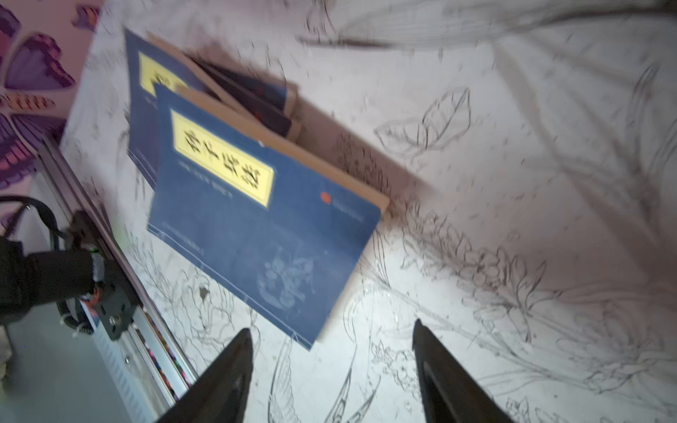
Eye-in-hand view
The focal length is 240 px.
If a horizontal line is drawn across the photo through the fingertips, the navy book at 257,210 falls above it.
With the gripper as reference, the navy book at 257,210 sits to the left.
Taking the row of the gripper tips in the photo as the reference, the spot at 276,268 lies above it.
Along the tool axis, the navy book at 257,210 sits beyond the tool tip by 97 millimeters.
